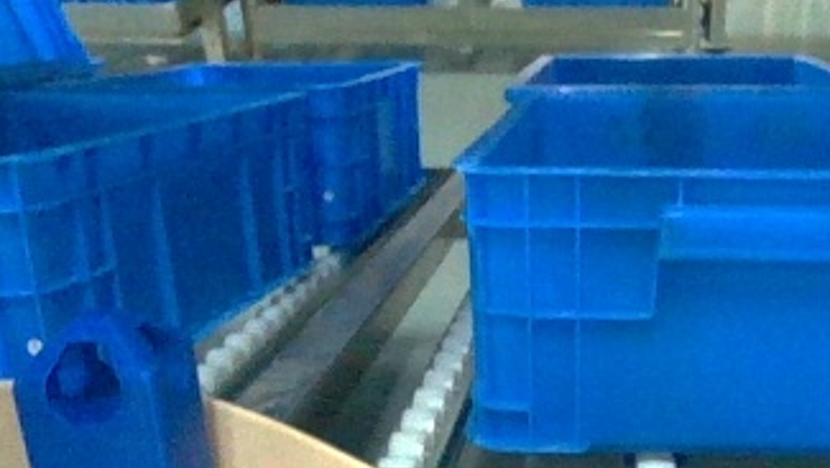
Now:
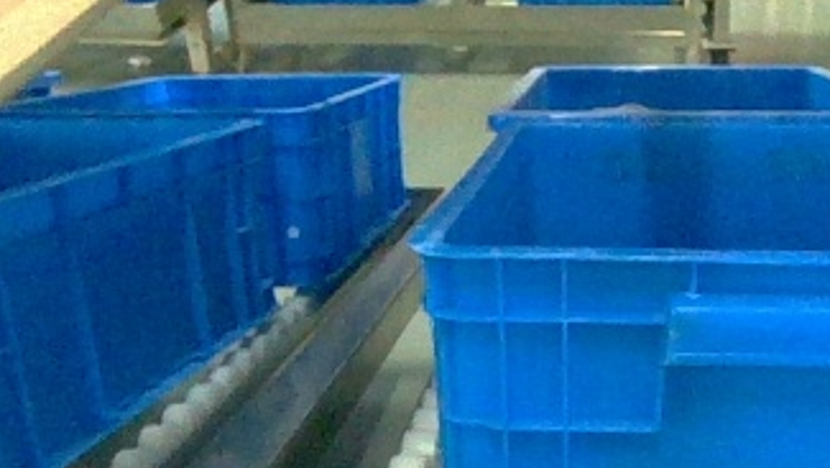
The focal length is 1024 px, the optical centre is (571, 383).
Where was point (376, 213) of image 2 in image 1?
[398, 186]
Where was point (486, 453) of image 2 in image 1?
[514, 338]
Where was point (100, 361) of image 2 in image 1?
[177, 288]
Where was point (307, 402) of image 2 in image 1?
[350, 330]
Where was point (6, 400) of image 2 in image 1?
[107, 310]
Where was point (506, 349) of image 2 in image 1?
[531, 249]
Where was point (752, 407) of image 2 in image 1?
[728, 297]
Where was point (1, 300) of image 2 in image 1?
[105, 225]
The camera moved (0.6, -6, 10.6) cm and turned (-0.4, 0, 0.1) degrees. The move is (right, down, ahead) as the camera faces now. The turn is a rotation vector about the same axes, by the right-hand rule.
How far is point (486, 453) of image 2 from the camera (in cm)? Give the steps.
Same point in image 1: (514, 338)
Lens distortion: small
With the camera's turn undone = (514, 338) rotated by (0.4, 0, -0.1) degrees = (514, 331)
Shift in y = 331 - 453 = -122 px
Pixels from centre = 331 - 383 = -52 px
Depth = (focal length * move down - pixels from centre * move ahead) / shift = (1024 * (-6) - (-52) * 10.6) / (-122) = (-6144 - (-551.2)) / (-122) = -5592.8 / (-122) = 45.8 cm
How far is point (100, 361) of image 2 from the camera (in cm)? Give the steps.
Same point in image 1: (177, 288)
Lens distortion: small
With the camera's turn undone = (177, 288) rotated by (0.4, 0, -0.1) degrees = (177, 281)
Shift in y = 281 - 361 = -80 px
Pixels from centre = 281 - 383 = -102 px
Depth = (focal length * move down - pixels from centre * move ahead) / shift = (1024 * (-6) - (-102) * 10.6) / (-80) = (-6144 - (-1081.2)) / (-80) = -5062.8 / (-80) = 63.3 cm
